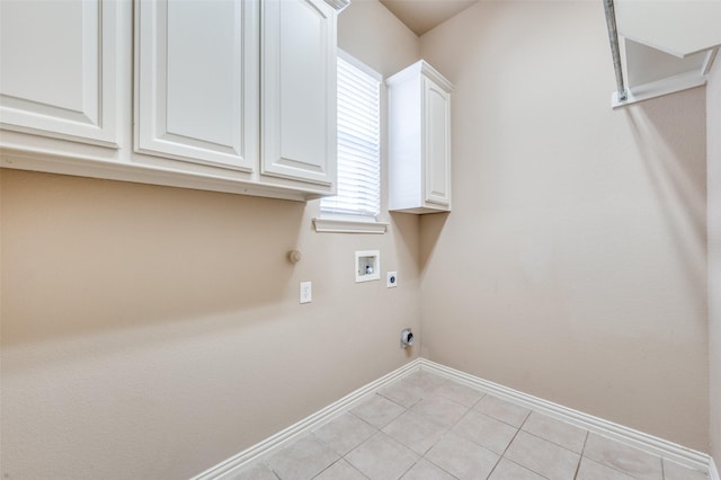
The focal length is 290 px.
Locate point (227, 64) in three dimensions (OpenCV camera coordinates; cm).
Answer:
(-52, -68, 114)

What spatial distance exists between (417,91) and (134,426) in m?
2.48

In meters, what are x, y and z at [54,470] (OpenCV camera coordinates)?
(-1.07, 0.81, 1.03)

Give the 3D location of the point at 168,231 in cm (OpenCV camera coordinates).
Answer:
(-83, -4, 128)

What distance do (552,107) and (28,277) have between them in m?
2.76

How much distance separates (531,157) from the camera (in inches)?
80.1

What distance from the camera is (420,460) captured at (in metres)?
1.54

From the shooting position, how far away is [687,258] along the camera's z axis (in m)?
1.53

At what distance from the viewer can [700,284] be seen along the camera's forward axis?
1508mm

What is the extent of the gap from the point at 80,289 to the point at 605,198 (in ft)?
8.54

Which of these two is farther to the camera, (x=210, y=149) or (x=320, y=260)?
(x=320, y=260)

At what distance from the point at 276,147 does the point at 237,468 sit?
157 cm

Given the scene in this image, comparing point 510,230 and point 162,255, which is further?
point 510,230

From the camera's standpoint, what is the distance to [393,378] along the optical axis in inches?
93.0

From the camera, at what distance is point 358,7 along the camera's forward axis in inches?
84.5

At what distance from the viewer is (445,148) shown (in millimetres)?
2375

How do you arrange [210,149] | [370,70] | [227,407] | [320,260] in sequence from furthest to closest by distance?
[370,70], [320,260], [227,407], [210,149]

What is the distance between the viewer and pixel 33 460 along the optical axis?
99cm

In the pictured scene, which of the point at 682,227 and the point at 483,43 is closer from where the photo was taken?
the point at 682,227

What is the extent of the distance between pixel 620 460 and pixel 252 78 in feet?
8.52

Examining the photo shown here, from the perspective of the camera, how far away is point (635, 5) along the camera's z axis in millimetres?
1000

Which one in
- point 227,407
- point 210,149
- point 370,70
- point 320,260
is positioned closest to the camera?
point 210,149

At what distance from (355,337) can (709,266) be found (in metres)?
1.95
